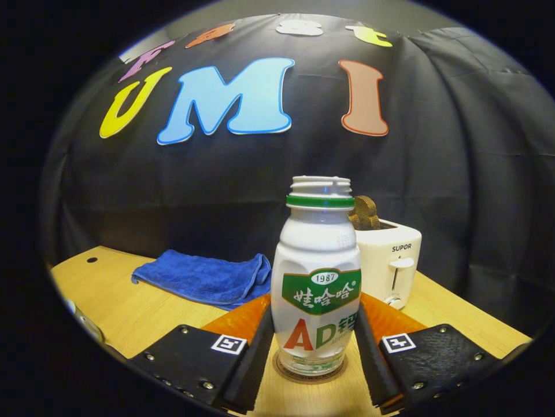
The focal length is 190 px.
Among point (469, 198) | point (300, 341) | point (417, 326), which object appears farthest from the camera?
point (469, 198)

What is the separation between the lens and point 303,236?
8.8 cm

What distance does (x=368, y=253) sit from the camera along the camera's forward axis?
202mm

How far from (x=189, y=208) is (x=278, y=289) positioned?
1.353ft

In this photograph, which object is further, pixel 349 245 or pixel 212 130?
pixel 212 130

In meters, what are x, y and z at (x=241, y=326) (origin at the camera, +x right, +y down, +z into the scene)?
(-0.024, 0.074, 0.083)

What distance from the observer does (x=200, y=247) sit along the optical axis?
46.1 centimetres

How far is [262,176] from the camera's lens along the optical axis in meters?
0.417

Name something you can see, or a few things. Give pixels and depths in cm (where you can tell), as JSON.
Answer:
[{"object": "toaster", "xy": [396, 260], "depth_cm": 19.3}, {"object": "coaster", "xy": [339, 370]}, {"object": "water bottle", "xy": [318, 278]}]

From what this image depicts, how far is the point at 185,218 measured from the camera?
17.43 inches

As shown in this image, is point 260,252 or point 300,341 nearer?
point 300,341

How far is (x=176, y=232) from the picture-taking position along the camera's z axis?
0.455 m

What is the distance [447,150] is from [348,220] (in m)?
0.551

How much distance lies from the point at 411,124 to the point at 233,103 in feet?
1.680

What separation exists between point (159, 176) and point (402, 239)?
1.818ft

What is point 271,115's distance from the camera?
39.3 cm

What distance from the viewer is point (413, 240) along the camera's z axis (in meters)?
0.194

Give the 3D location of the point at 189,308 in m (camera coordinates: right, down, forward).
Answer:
(-0.178, 0.206, 0.271)
